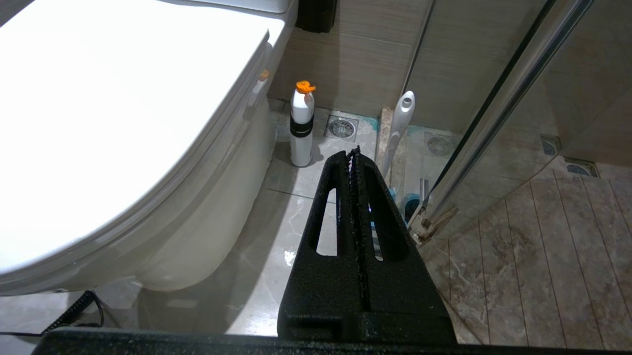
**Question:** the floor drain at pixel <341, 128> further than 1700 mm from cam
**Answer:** No.

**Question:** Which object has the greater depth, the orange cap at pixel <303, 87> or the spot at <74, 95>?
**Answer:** orange cap at pixel <303, 87>

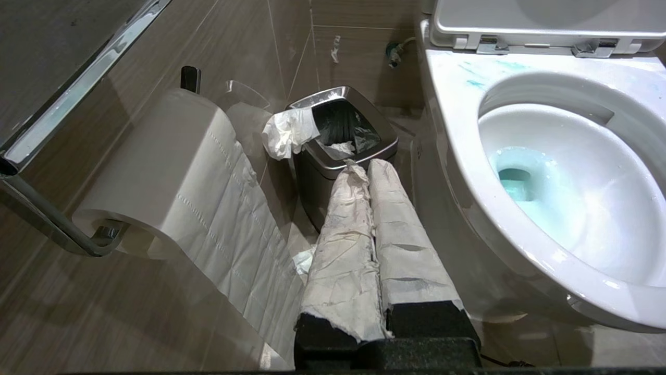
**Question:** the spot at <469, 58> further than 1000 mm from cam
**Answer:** No.

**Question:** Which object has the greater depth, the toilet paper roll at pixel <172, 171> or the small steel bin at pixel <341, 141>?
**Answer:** small steel bin

